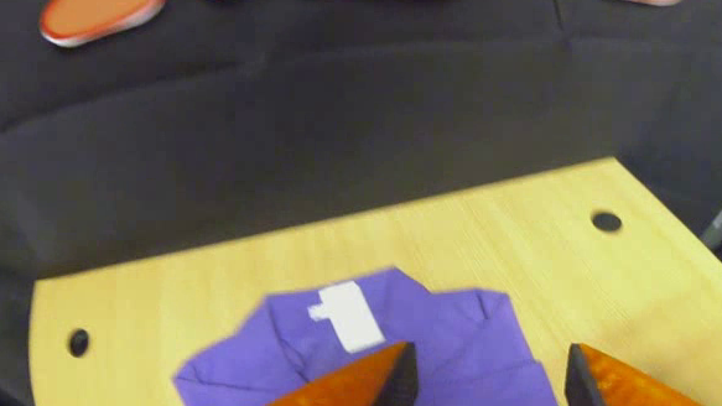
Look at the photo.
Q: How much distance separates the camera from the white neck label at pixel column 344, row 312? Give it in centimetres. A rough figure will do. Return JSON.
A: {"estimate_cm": 49}
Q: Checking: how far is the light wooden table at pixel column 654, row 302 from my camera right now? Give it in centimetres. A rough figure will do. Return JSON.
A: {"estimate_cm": 41}
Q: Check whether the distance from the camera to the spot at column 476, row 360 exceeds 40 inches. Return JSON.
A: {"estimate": false}
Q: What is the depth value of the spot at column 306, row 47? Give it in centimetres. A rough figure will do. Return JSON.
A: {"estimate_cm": 34}
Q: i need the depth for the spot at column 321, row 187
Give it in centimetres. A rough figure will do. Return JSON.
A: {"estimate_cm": 53}
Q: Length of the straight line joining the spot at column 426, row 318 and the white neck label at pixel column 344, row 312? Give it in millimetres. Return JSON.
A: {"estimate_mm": 105}
